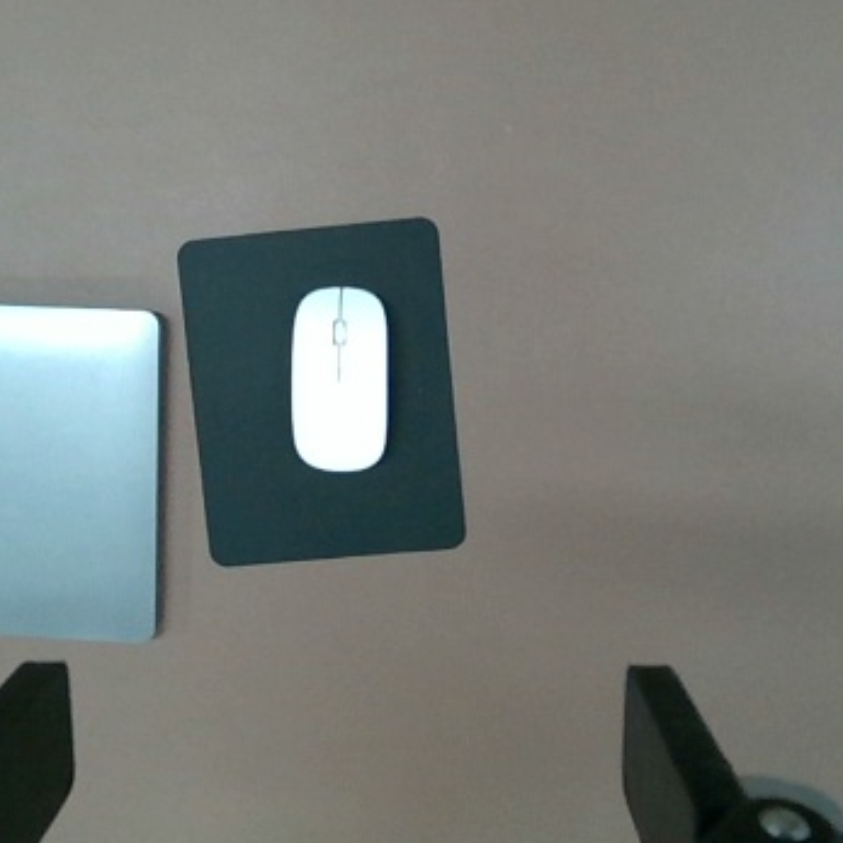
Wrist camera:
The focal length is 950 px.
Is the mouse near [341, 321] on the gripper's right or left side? left
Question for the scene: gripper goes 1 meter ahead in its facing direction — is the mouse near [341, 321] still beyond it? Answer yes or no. no
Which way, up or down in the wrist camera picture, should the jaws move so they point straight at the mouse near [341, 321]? up
